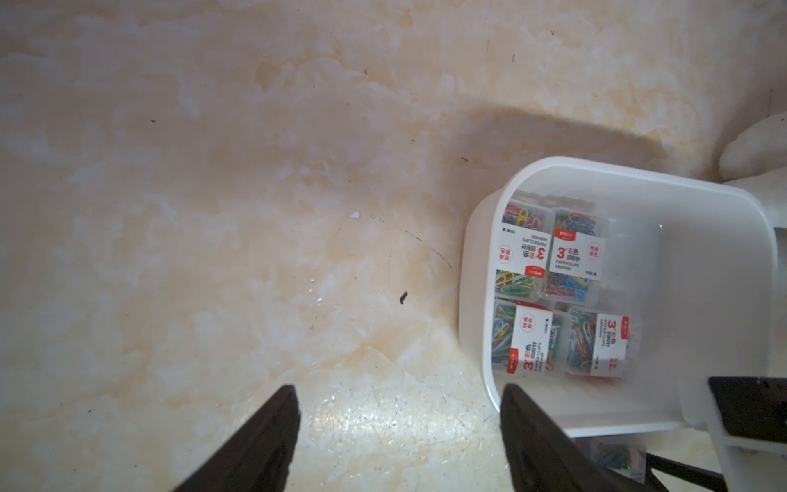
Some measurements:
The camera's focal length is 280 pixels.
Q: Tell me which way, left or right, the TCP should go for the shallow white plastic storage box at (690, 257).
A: Right
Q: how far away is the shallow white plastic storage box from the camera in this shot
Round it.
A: Approx. 26 cm
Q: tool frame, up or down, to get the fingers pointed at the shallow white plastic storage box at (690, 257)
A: Down
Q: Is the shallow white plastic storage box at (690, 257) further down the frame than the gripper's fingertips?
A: No
